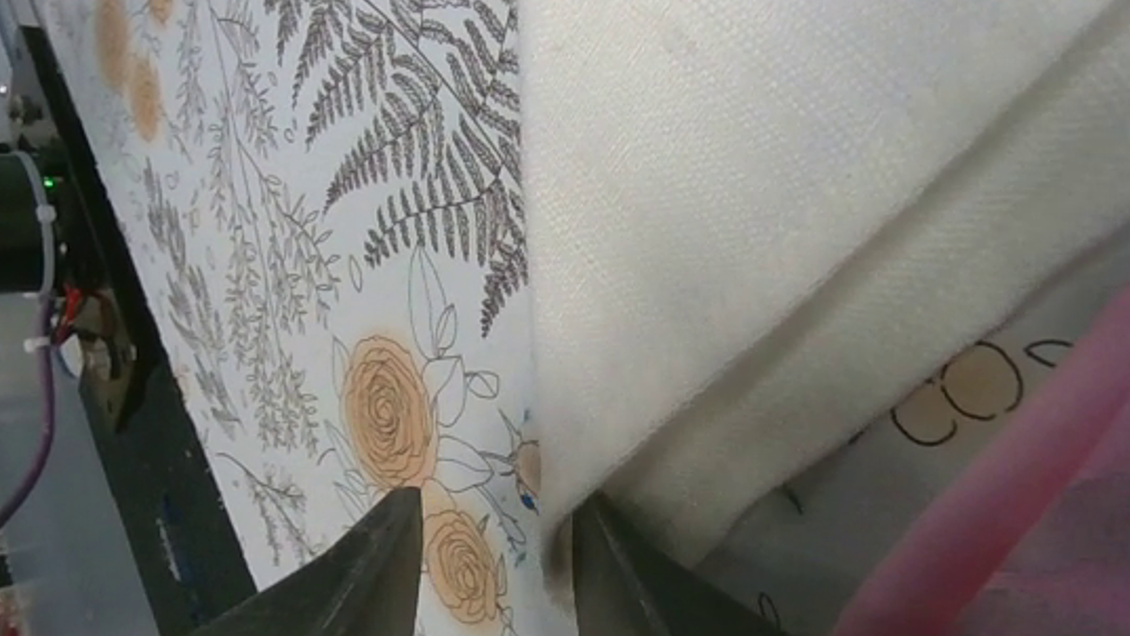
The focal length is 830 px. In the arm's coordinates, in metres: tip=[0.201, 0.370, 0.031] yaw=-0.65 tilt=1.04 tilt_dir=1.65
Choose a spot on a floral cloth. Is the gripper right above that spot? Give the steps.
Floral cloth: pixel (289, 53)
Where the gripper would land: (560, 488)
Gap right in the picture ~ -0.096 m
Gap up in the picture ~ 0.095 m
Picture right, in the arm's axes = (cos(yaw), sin(yaw)) = (cos(-0.65), sin(-0.65)) = (0.796, -0.605)
Picture up, in the arm's axes = (-sin(yaw), cos(yaw)) = (0.605, 0.796)
Move = gap right * picture right + gap up * picture up = -0.096 * (0.796, -0.605) + 0.095 * (0.605, 0.796) = (-0.019, 0.134) m
Target = tip + move = (0.201, 0.370) + (-0.019, 0.134) = (0.182, 0.504) m
Distance to move = sqrt((-0.019)**2 + 0.134**2) = 0.135 m
Lined up (within 0.02 m)? 0.135 >= 0.02, so no
